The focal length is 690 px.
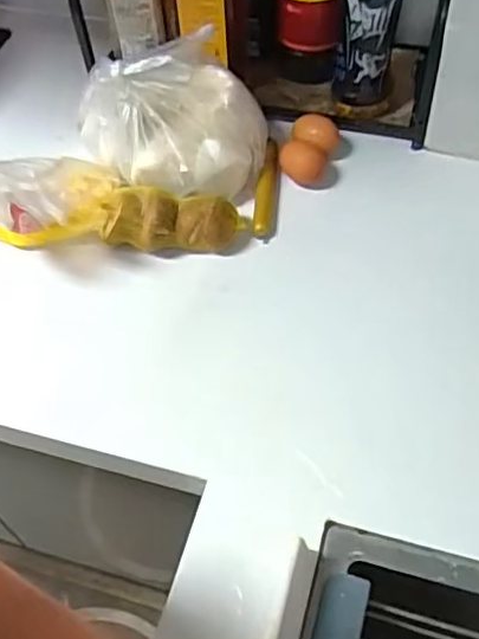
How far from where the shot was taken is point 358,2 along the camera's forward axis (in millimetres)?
692

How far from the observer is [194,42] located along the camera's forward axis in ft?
2.287

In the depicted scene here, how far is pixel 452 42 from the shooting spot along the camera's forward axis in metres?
0.671

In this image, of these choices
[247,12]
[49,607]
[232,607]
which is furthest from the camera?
[247,12]

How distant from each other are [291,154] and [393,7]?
16.9 centimetres

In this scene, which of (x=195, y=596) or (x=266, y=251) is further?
(x=266, y=251)

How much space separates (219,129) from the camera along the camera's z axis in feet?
2.279

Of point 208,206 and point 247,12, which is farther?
point 247,12

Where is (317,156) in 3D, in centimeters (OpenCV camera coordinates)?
(8.4, -17.5, 75.0)

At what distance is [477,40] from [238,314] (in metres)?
0.343

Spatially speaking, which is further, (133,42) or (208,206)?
(133,42)

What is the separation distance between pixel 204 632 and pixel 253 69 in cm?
66.2

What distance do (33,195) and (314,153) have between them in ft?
0.992

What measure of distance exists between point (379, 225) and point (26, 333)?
38.2cm

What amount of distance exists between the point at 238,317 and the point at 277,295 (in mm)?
47

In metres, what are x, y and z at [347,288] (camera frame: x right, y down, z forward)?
(0.107, -0.031, 0.694)

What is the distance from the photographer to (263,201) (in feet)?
2.397

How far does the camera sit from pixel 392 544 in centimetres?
51.9

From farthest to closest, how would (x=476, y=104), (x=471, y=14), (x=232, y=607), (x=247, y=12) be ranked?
(x=247, y=12) > (x=476, y=104) > (x=471, y=14) > (x=232, y=607)

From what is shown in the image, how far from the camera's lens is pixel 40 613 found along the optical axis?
32.4 cm

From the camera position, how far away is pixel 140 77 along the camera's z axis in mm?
669

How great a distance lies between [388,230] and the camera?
2.346ft

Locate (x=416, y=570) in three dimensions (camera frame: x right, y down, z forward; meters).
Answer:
(0.132, 0.188, 0.510)
